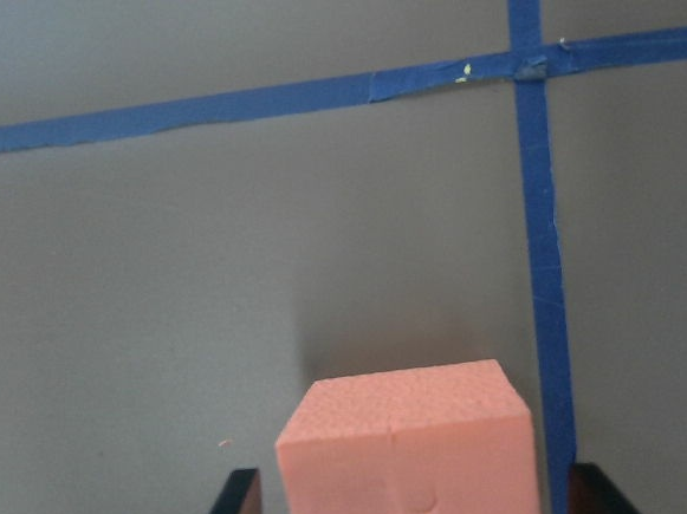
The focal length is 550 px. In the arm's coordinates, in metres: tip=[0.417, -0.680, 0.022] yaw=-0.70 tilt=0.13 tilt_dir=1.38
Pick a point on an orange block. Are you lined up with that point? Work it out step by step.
Orange block: at (408, 466)
Going straight down, the gripper lands at: (410, 483)
Offset right in the image ~ 0.001 m
Offset up in the image ~ 0.018 m
Image right, in the arm's axes = (cos(yaw), sin(yaw)) = (cos(-0.70), sin(-0.70)) = (0.765, -0.644)
Image up, in the arm's axes = (-sin(yaw), cos(yaw)) = (0.644, 0.765)
Move = offset right * image right + offset up * image up = 0.001 * (0.765, -0.644) + 0.018 * (0.644, 0.765) = (0.012, 0.013) m
Goal = tip + move = (0.417, -0.680) + (0.012, 0.013) = (0.429, -0.667) m
Length of the move = sqrt(0.012**2 + 0.013**2) = 0.018 m
Lined up (within 0.02 m)? 0.018 < 0.02, so yes
